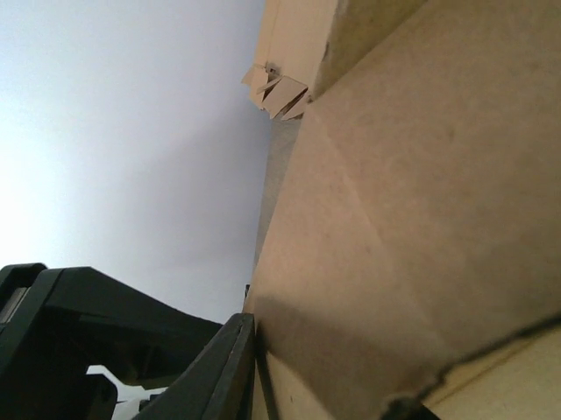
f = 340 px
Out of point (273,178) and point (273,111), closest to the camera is point (273,111).
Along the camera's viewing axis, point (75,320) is 11.7 centimeters out.
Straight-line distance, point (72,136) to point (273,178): 36.1 centimeters.
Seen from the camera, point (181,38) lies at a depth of 58.7 centimeters.
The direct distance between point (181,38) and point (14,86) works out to 28.1 centimeters.
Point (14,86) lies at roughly 55.1 centimeters from the camera.
